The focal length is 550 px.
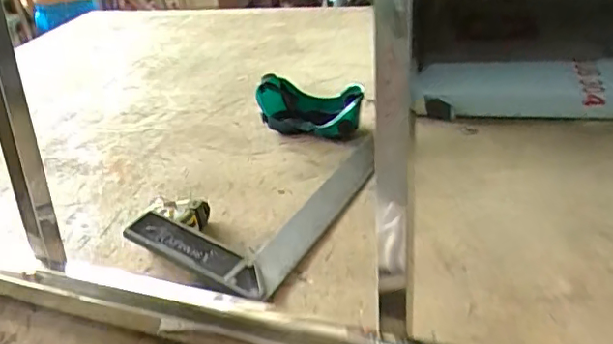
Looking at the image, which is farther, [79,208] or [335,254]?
[79,208]

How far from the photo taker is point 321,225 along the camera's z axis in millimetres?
662

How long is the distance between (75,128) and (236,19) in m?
0.666

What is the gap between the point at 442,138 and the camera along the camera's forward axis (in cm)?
79.7

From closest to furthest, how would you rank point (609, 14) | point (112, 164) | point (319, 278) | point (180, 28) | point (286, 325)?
point (286, 325)
point (319, 278)
point (112, 164)
point (609, 14)
point (180, 28)

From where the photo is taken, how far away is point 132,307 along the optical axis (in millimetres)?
529

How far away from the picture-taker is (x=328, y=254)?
2.036 ft

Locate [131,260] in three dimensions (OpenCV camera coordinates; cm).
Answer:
(-20.4, 10.4, 64.3)

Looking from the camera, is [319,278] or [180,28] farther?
[180,28]

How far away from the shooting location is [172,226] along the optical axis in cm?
62.8

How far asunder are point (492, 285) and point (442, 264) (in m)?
0.057

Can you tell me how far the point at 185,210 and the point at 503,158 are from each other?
42.2 cm

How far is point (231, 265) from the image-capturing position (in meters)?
0.607

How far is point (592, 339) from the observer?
1.573 feet

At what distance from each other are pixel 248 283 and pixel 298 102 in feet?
1.290

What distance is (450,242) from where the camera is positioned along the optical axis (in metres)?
0.608

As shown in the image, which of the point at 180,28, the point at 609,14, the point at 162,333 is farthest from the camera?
the point at 180,28

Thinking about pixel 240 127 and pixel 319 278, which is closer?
pixel 319 278

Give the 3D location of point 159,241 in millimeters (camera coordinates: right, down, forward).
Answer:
(-167, 78, 621)

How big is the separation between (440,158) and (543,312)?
276mm

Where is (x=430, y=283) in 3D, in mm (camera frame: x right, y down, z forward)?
(125, 112, 551)

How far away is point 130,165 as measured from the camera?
853mm

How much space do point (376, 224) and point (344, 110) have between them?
0.244 meters
